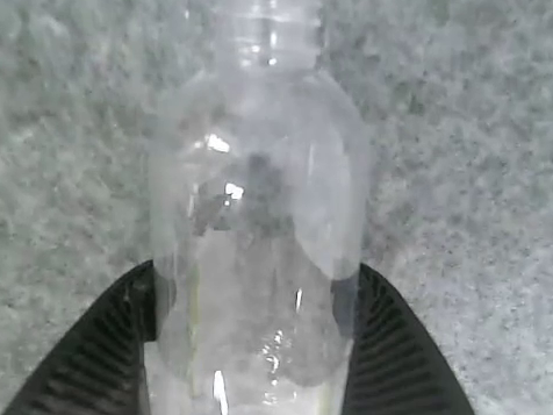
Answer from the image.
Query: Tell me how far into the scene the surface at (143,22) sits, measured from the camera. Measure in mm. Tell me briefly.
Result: The surface at (143,22) has a depth from the camera of 107 mm.
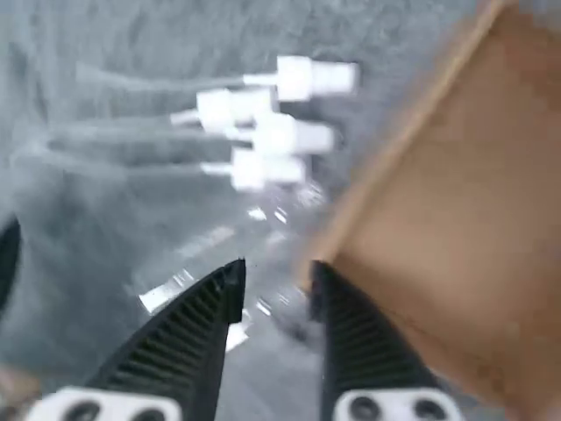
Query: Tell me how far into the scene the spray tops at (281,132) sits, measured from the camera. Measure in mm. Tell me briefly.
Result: The spray tops at (281,132) has a depth from the camera of 227 mm.
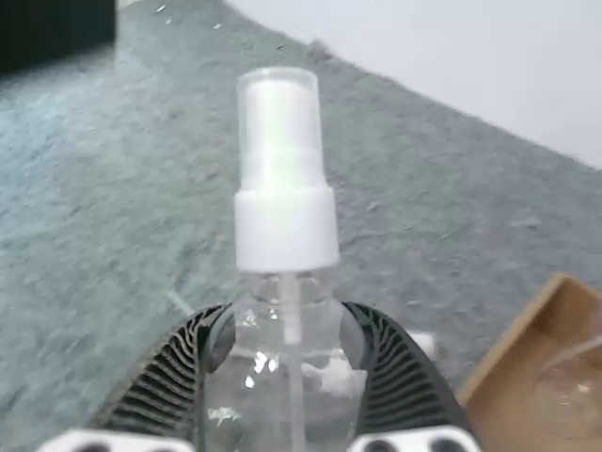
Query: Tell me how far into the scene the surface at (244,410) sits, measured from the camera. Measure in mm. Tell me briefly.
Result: The surface at (244,410) has a depth from the camera of 104 mm.
